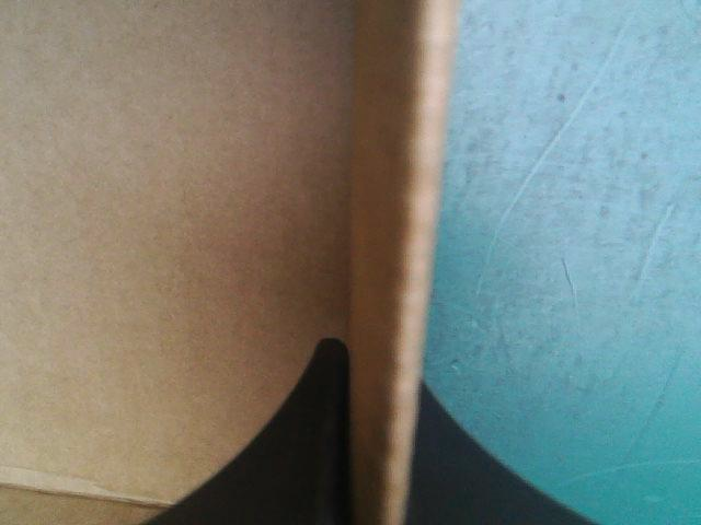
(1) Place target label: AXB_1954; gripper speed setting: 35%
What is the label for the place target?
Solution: The place target label is AXB_1954.
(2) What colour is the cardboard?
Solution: Light brown
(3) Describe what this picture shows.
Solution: A close-up of what looks like the inside and edge of a cardboard box beside a scratched blue-green surface, with dark gripper fingers at the bottom.
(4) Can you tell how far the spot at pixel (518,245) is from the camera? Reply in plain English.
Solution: 17.4 cm, roughly.
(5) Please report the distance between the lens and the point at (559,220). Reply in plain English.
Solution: Depth: 17.2 cm.
